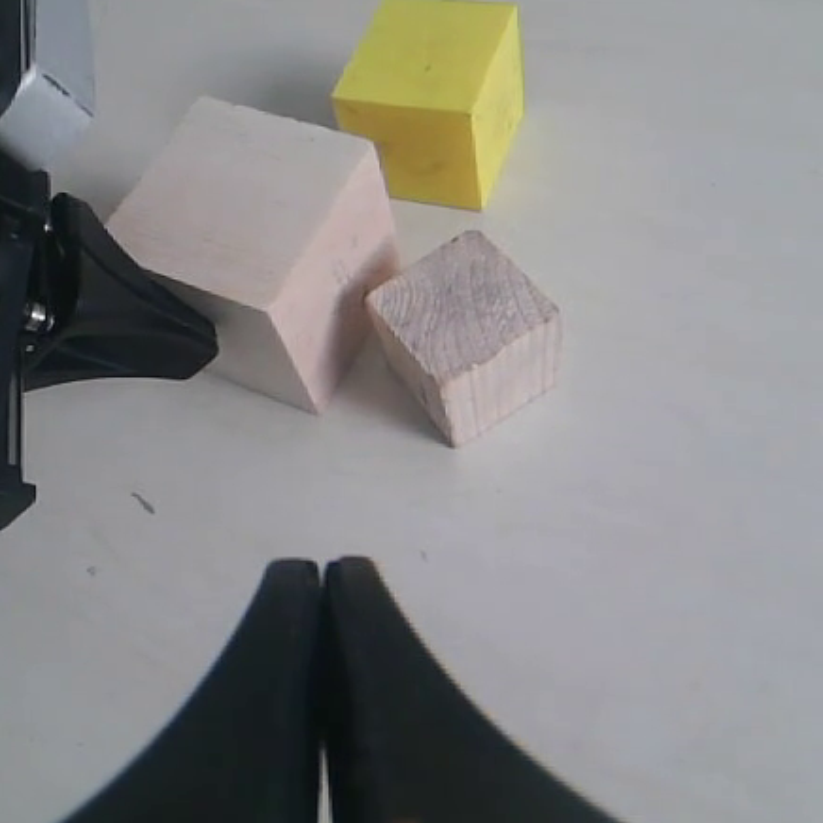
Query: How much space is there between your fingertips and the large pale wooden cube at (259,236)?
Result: Approx. 22.0 centimetres
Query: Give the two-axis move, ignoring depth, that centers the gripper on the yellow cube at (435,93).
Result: Right: 5.1 centimetres / up: 4.7 centimetres
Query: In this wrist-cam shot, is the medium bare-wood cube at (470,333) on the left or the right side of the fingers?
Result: Right
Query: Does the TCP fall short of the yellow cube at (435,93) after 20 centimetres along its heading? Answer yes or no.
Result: Yes
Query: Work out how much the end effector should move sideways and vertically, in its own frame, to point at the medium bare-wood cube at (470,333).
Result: Right: 5.6 centimetres / down: 2.6 centimetres
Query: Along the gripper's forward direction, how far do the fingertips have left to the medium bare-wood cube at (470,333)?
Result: Approx. 20.2 centimetres
